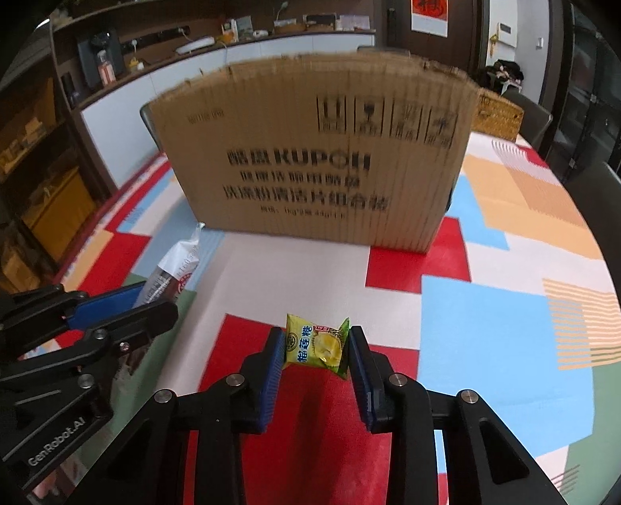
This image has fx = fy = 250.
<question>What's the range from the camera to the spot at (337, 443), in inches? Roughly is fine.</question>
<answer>5 inches</answer>
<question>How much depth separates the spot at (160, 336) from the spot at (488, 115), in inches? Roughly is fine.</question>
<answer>8 inches</answer>
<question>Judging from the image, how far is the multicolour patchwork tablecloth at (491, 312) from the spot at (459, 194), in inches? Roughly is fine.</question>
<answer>6 inches</answer>
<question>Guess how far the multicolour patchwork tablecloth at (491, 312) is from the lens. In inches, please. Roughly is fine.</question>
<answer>6 inches</answer>
